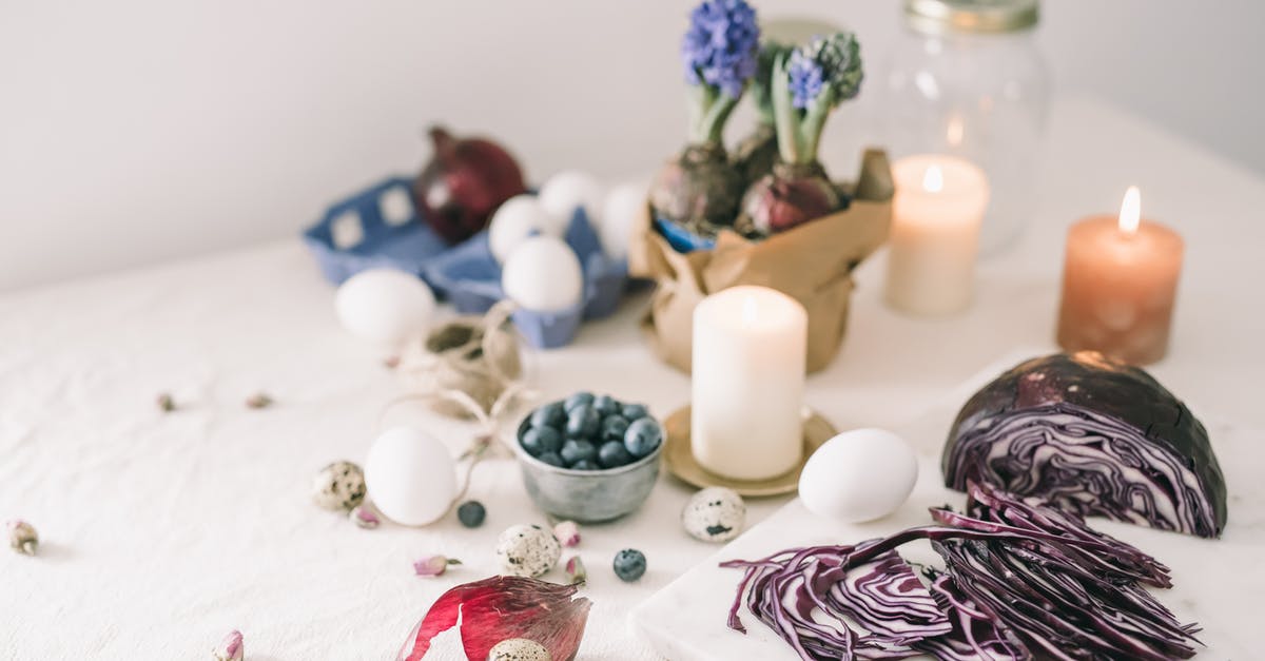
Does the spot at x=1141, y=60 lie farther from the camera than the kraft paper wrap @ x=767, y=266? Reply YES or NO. YES
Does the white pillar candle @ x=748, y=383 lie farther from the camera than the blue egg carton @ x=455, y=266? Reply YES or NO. NO
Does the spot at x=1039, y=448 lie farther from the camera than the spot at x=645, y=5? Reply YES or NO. NO
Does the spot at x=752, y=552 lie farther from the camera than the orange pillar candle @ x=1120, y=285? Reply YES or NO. NO
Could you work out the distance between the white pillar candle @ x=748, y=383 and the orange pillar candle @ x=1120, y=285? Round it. 0.24m
